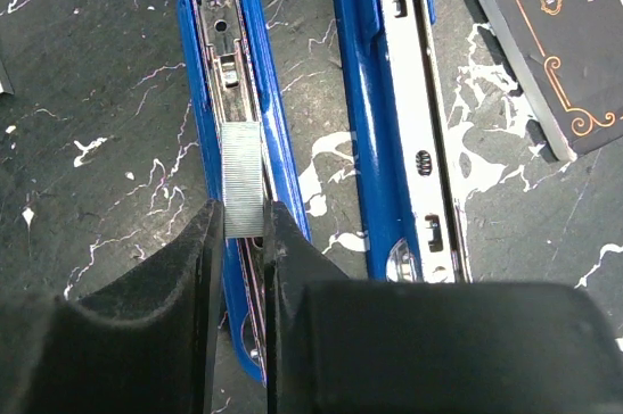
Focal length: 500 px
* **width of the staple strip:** 0.013 m
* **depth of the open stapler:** 0.166 m
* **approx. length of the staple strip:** 0.035 m
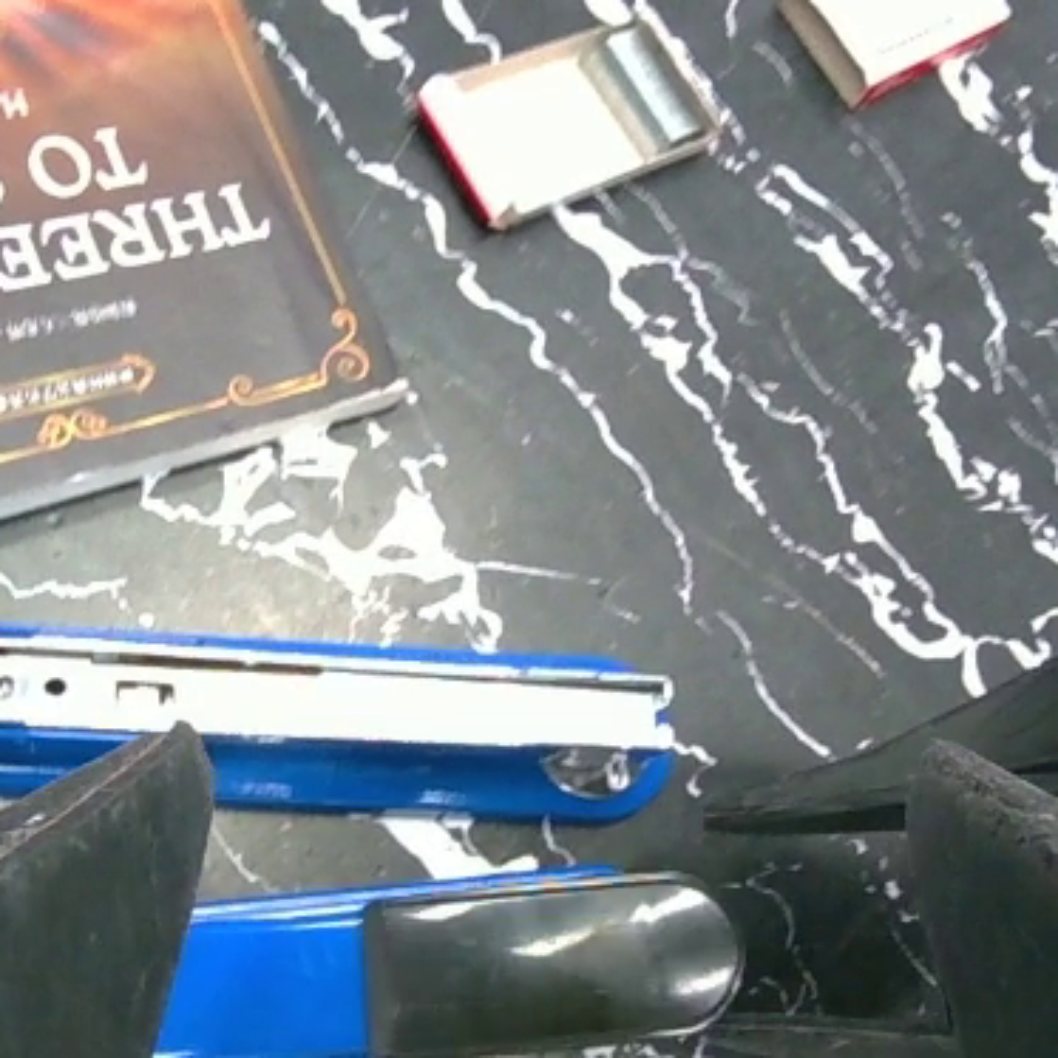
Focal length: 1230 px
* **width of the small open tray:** 0.042 m
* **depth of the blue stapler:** 0.232 m
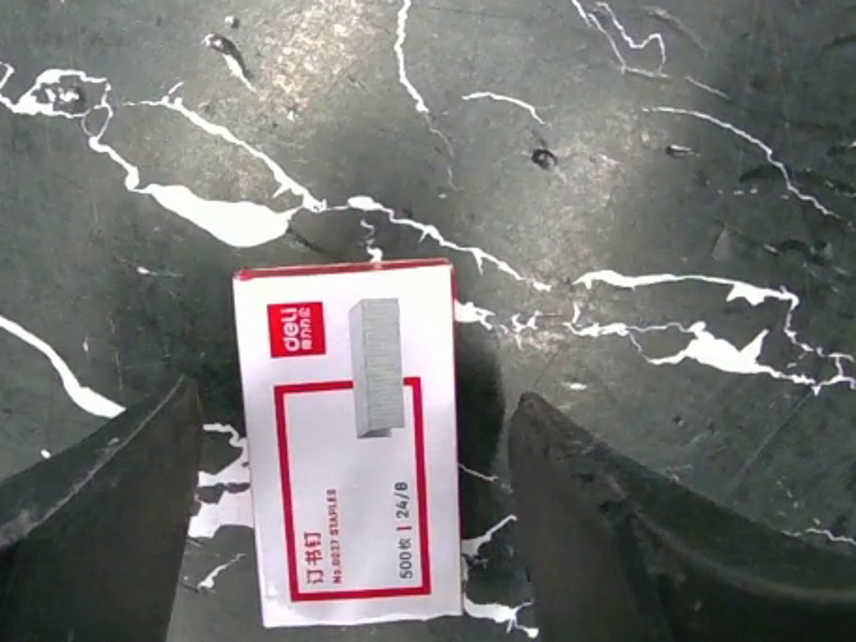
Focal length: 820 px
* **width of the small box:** 0.039 m
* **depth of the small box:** 0.151 m
